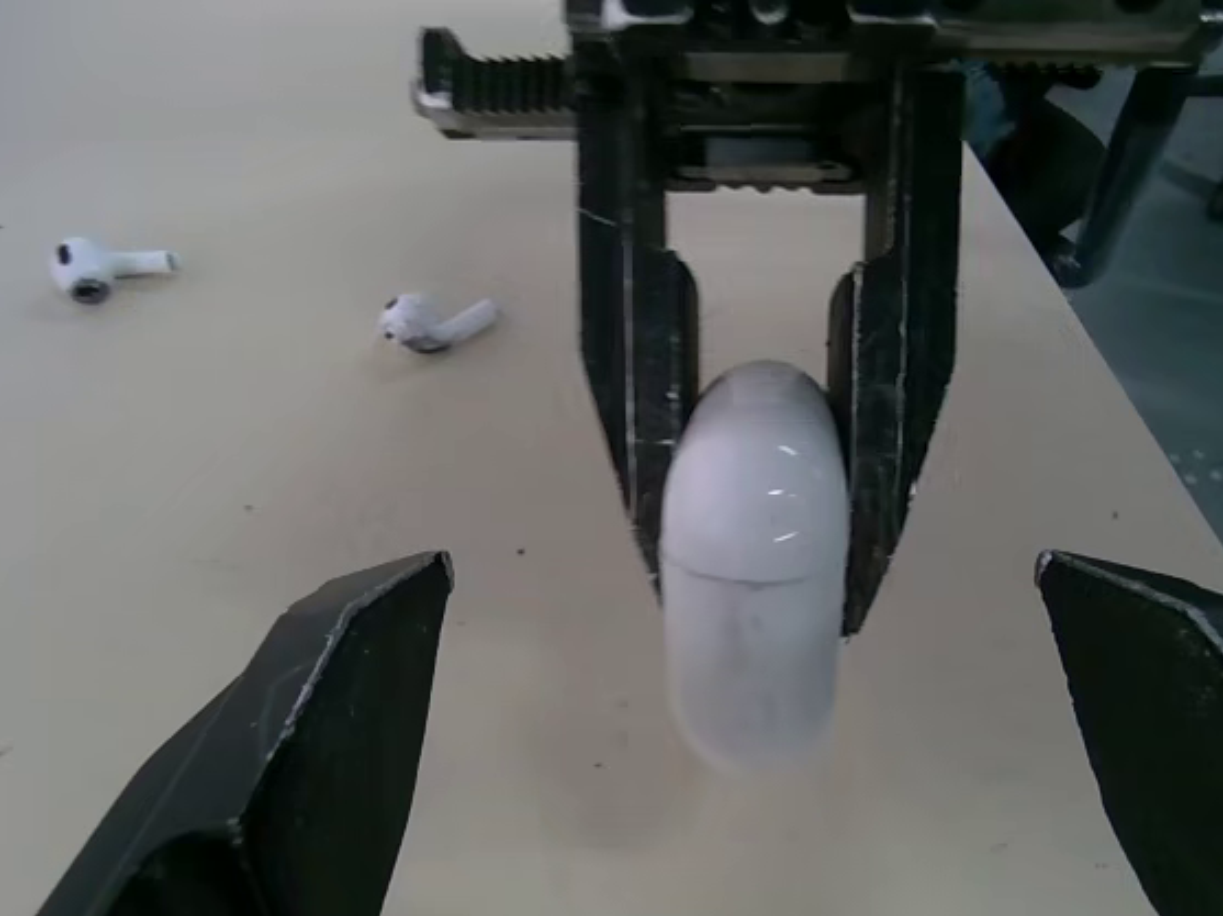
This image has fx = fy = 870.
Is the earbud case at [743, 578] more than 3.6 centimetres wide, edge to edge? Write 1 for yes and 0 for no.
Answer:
0
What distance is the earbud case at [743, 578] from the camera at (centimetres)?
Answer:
9.0 centimetres
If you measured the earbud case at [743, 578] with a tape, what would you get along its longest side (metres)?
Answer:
0.047 metres
